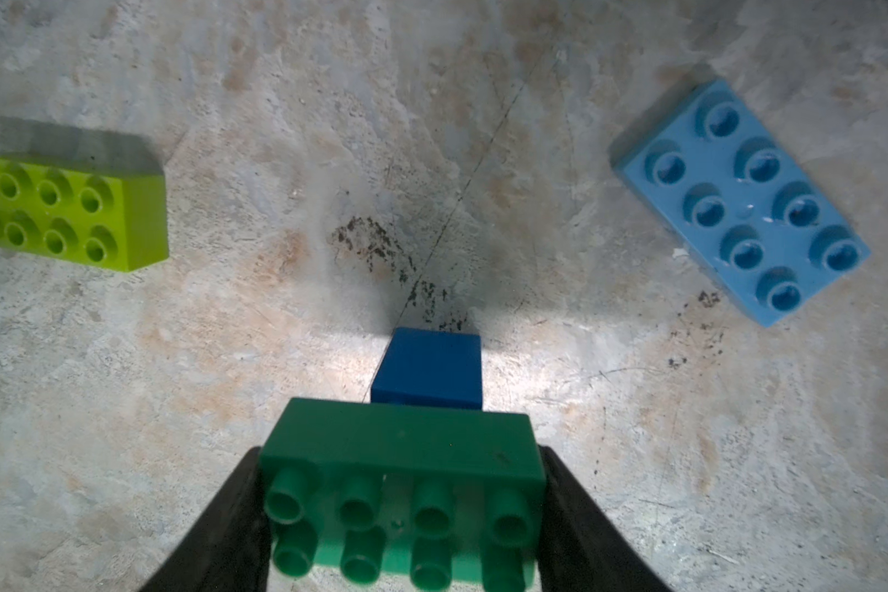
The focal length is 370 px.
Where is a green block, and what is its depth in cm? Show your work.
Position in the image: (404, 489)
Endpoints: (265, 487), (542, 506)
Span in pixels = √((542 − 265)² + (506 − 487)²) = 278 px
True span ≈ 5.8 cm
Distance = focal length × true span ÷ span in pixels = 370 × 5.8 ÷ 278 = 7.7 cm
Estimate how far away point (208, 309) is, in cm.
15.4
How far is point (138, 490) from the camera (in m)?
0.186
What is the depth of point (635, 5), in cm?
10.7
